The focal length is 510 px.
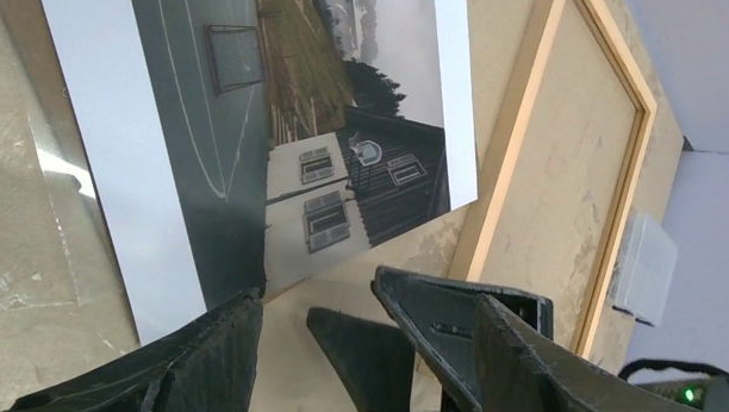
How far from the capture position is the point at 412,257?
415mm

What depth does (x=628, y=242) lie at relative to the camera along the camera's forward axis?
0.68 meters

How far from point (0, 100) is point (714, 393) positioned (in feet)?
1.12

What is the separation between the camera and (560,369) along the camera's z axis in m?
0.09

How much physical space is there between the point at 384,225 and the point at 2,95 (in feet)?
0.78

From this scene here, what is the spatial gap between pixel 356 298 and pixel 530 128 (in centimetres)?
26.7

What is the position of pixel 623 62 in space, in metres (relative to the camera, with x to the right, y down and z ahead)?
(0.321, -0.177, 0.616)

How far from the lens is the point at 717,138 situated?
34.17 inches

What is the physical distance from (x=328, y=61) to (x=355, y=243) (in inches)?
4.89

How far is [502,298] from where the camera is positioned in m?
0.24

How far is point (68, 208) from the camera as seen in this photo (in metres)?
0.24

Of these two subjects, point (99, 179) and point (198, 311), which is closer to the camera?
point (99, 179)

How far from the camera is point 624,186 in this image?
0.69 m

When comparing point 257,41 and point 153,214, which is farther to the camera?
point 257,41

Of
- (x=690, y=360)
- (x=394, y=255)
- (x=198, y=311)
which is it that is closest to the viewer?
(x=198, y=311)

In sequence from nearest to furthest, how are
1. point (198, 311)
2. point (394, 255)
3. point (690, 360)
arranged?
point (198, 311) < point (394, 255) < point (690, 360)

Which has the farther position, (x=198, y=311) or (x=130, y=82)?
(x=198, y=311)

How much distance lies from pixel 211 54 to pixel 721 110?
82.9 cm

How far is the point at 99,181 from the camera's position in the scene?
9.76 inches

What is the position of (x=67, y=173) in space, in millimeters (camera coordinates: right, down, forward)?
(-134, -15, 239)

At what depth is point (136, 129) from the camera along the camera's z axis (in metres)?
0.26

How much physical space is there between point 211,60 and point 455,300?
0.582 feet

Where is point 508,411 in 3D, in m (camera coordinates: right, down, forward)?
(0.029, 0.042, 0.102)
